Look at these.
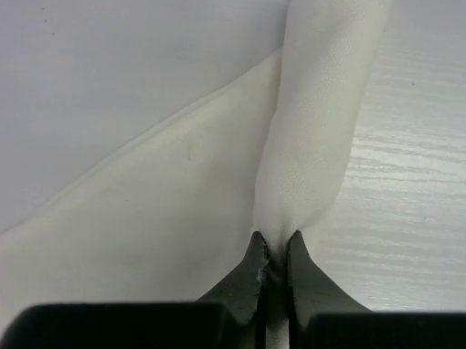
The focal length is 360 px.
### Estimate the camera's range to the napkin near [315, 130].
Somewhere near 6 in.

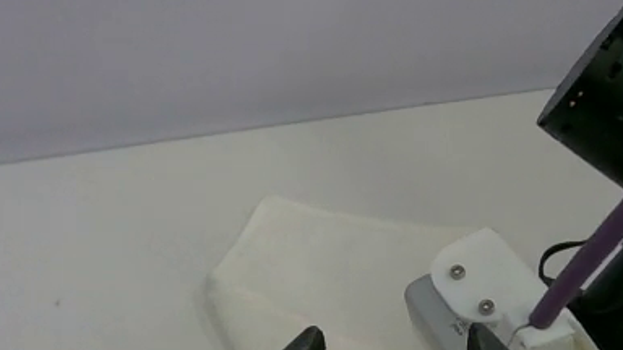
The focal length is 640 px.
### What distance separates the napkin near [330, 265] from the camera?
19 in from the camera.

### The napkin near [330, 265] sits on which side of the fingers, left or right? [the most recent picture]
Confirmed: left.

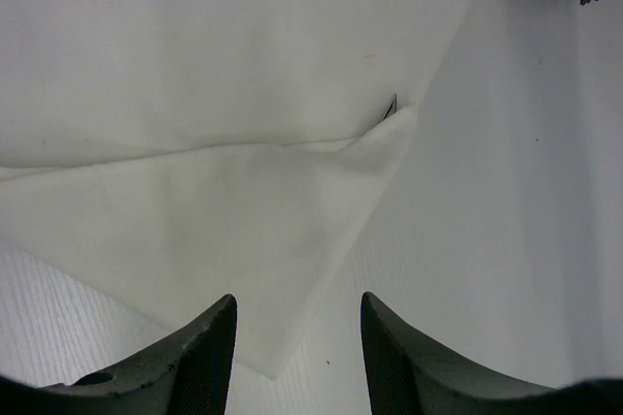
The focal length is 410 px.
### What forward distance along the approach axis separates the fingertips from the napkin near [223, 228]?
Approx. 4 in.

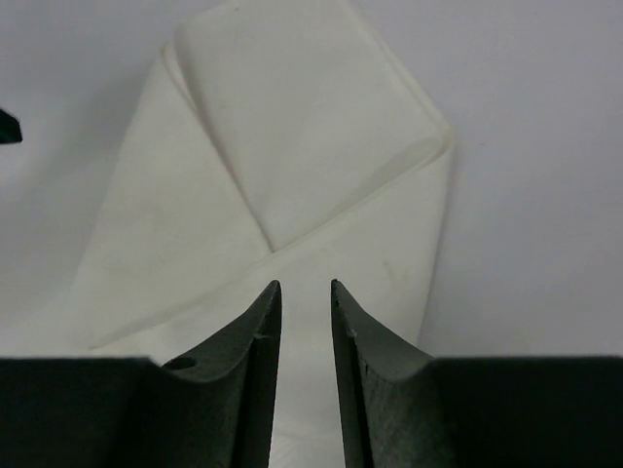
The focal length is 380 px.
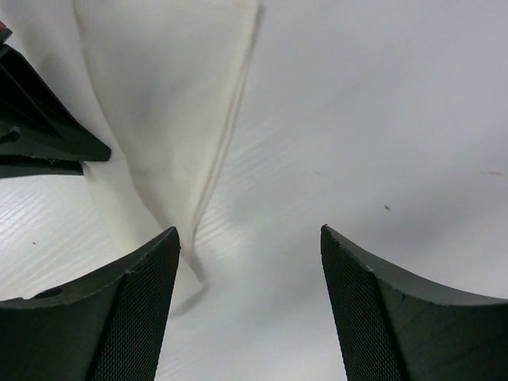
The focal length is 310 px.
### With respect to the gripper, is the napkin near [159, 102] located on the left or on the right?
The napkin near [159, 102]? left.

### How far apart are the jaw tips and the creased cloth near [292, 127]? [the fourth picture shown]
The creased cloth near [292, 127] is 6 in away.

